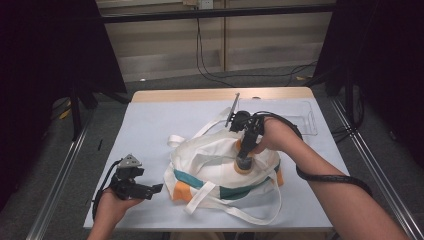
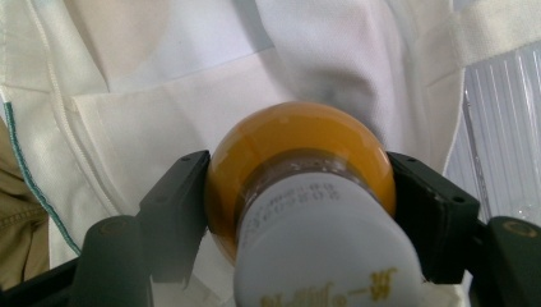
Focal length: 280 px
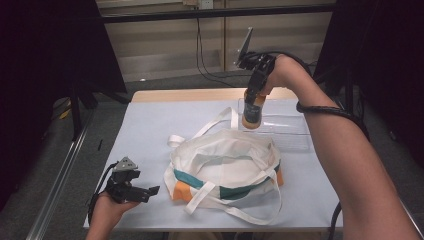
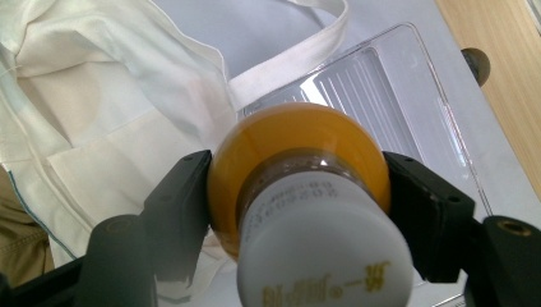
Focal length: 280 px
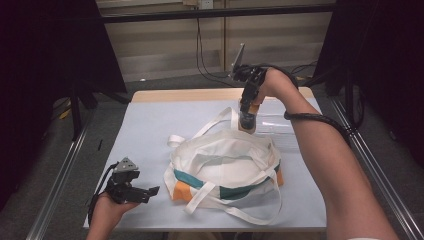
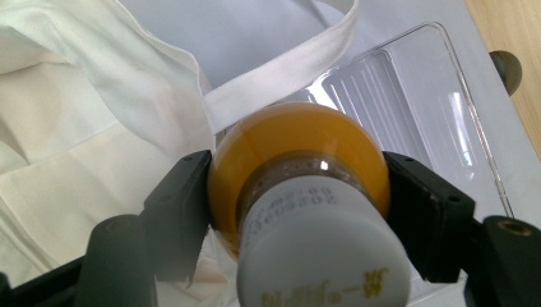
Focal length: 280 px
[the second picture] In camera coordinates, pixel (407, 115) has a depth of 6.2 inches.
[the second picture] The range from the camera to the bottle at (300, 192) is 2.3 inches.
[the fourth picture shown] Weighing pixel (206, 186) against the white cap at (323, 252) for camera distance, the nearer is the white cap at (323, 252).
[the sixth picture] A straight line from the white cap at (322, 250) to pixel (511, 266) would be 1.5 inches long.
